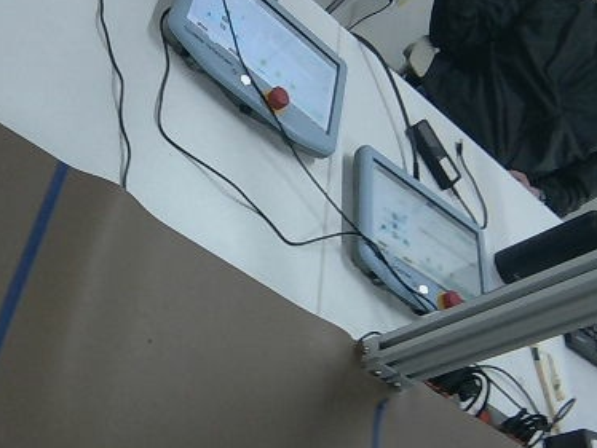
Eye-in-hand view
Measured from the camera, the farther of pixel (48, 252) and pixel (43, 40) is pixel (43, 40).
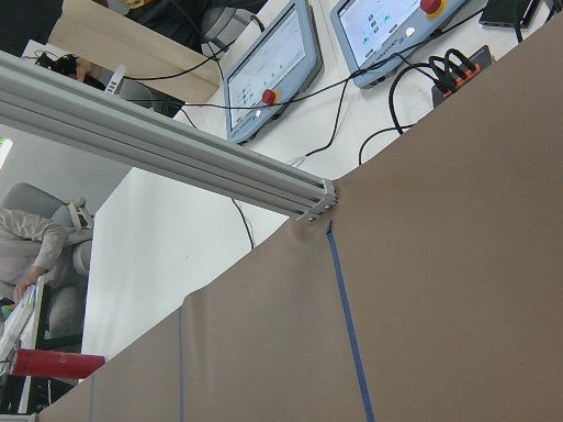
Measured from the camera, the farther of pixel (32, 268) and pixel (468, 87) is pixel (32, 268).
